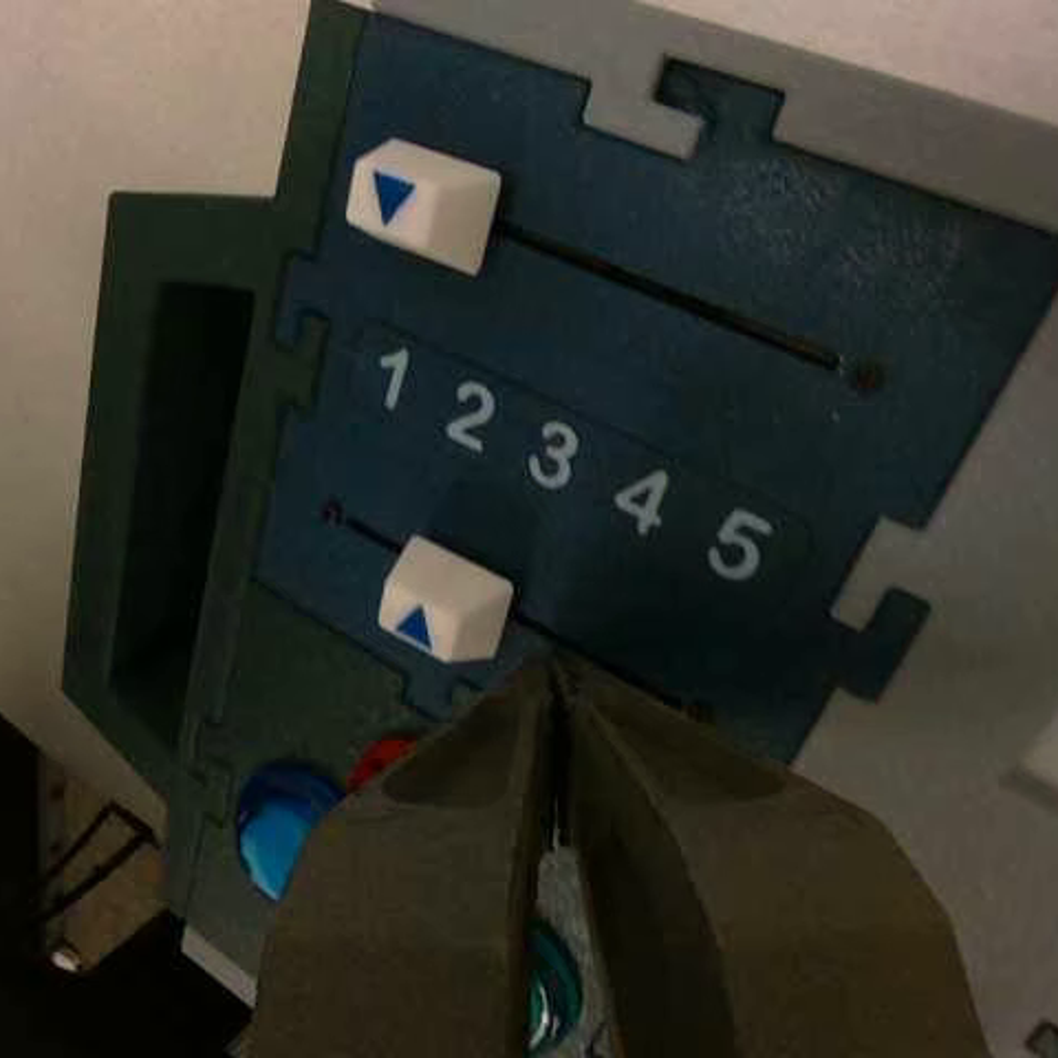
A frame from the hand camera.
What width must the gripper clear to close on the top slider near column 422, row 214? Reply in plain English.
A gripper closing on the top slider near column 422, row 214 needs an opening of about 1.9 cm.
What gripper opening do I need for the bottom slider near column 444, row 602? Reply in plain English.
Edge to edge, the bottom slider near column 444, row 602 spans 2.0 cm.
Measure how far the bottom slider near column 444, row 602 and the top slider near column 422, row 214 are from each other. Reply in plain English.
A string stretched from the bottom slider near column 444, row 602 to the top slider near column 422, row 214 would measure 5.5 cm.
What is the distance between the camera and the top slider near column 422, row 214? Reply in plain English.
The distance from the camera to the top slider near column 422, row 214 is 12.3 cm.
